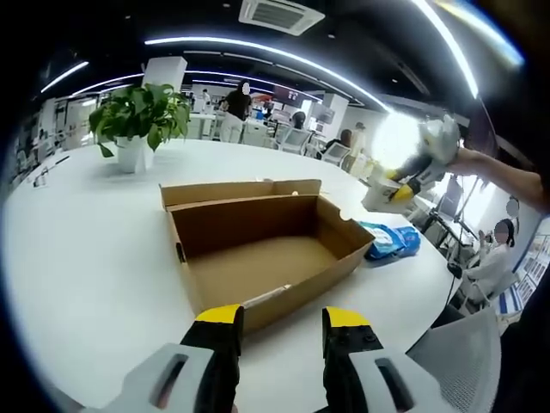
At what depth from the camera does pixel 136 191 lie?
351 millimetres

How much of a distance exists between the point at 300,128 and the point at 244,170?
2133mm

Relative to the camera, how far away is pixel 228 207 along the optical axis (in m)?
0.255

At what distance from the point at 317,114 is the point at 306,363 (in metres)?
3.899

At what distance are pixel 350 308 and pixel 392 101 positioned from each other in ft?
17.145

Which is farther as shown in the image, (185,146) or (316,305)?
(185,146)

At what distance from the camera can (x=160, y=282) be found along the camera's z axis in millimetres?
203

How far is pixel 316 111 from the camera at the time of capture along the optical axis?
10.227 ft

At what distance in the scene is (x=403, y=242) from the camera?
43.9cm

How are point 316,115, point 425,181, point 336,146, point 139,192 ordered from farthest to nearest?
point 316,115 → point 336,146 → point 139,192 → point 425,181

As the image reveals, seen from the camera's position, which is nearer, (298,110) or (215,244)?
(215,244)

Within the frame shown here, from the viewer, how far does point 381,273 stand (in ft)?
1.181

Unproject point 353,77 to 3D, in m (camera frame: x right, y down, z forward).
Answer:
(1.747, -3.631, 3.137)

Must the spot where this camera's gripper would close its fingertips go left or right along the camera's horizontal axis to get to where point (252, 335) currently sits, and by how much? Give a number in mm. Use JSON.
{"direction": "left", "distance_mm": 36}

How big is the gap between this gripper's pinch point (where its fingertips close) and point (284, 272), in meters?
0.168

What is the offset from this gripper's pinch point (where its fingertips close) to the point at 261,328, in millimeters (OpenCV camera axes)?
(-25, 81, 77)

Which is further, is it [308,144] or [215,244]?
[308,144]

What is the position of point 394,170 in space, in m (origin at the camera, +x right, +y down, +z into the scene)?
(0.223, -0.107, 0.301)

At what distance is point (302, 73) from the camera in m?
3.626

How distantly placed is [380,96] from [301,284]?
5357 mm

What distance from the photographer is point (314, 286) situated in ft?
0.723

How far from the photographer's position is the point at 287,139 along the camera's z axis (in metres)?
2.481

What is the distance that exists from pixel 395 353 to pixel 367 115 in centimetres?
607.6

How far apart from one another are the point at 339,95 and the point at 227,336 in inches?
243.12

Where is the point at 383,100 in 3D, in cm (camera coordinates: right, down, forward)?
(270.4, -333.6, 345.8)

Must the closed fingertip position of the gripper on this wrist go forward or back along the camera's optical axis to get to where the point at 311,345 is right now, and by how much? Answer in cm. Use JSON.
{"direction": "forward", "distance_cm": 7.2}

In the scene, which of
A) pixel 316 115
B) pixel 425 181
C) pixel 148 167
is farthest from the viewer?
pixel 316 115
